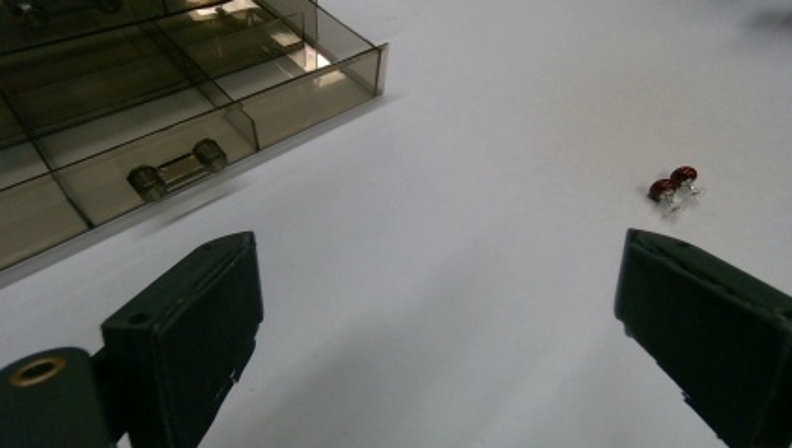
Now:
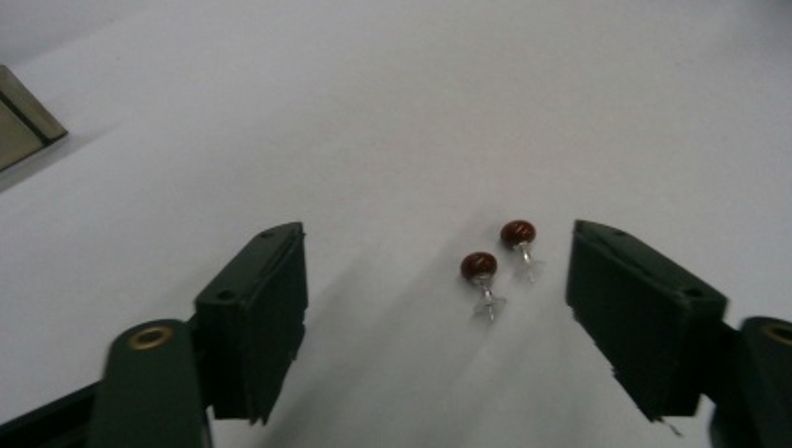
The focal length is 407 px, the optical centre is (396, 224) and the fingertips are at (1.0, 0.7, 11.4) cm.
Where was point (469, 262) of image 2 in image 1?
[658, 184]
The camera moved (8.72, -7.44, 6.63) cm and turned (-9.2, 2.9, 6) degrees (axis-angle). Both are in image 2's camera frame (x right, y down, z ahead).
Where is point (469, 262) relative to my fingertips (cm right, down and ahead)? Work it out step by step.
In image 1: (658, 184)
Lens distortion: small
With the camera's turn undone = (658, 184) rotated by (9.2, -2.9, -6) degrees = (629, 92)
Disparity in y = 92 - 262 = -170 px
Pixels from centre = 92 - 224 = -132 px
Depth = (focal length × move down - pixels from centre × move ahead) / disparity = (407 × (-7.44) - (-132) × 6.63) / (-170) = (-3028.08 - (-875.16)) / (-170) = -2152.92 / (-170) = 12.7 cm
Right of the camera = (x - centre x) × depth / focal length = (469 - 396) × 12.7 / 407 = 2.3 cm
Down from the camera = (y - centre y) × depth / focal length = (262 - 224) × 12.7 / 407 = 1.2 cm
Offset = (right, down, depth) - fingertips = (2.3, 1.2, 12.7) - (1.0, 0.7, 11.4) = (1.3, 0.5, 1.3) cm
Is that point where the fingertips would close? maybe
